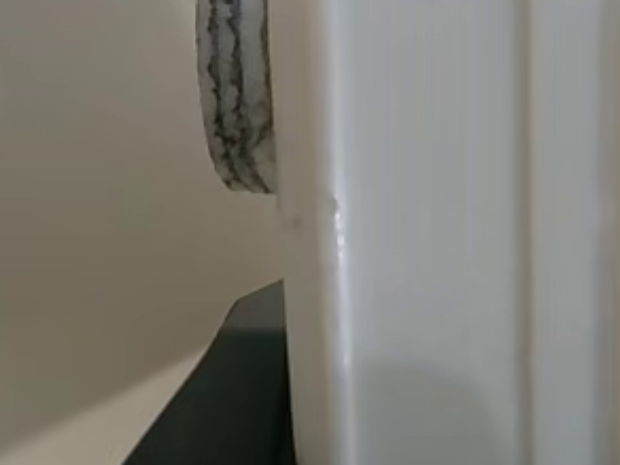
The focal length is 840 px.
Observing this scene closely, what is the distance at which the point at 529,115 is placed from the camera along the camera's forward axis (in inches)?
2.33

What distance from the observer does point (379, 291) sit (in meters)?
0.06

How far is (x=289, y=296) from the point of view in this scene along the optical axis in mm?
63

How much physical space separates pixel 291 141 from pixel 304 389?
1.8 centimetres

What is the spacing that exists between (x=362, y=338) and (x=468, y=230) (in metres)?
0.01

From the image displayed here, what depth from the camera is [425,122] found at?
0.06 meters

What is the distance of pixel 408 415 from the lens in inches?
2.33

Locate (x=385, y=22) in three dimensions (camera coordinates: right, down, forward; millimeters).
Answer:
(6, -15, 60)

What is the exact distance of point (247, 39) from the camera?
0.231 ft

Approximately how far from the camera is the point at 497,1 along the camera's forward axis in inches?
2.35

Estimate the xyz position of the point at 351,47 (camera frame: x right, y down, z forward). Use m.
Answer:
(0.003, -0.013, 0.061)

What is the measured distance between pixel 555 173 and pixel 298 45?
21 mm

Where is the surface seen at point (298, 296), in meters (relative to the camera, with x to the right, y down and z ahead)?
(-0.001, 0.005, 0.062)

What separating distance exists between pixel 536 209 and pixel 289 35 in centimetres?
2.2

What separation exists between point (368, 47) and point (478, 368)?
0.080ft

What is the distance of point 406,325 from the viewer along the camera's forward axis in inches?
2.33

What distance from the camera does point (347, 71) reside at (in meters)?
0.06
